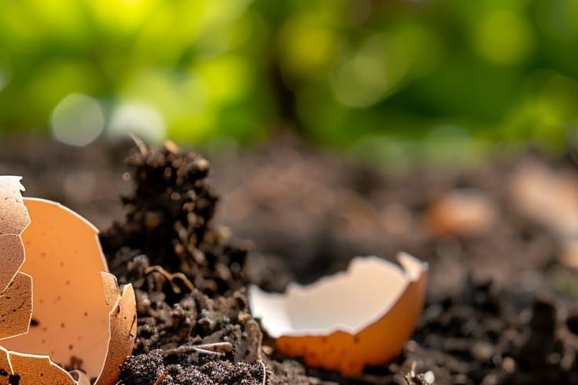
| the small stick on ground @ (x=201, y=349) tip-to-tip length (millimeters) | 13 |
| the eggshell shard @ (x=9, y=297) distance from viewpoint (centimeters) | 28.5 |
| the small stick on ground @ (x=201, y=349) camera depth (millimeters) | 295 |
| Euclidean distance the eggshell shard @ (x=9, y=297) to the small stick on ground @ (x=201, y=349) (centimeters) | 3.8 |
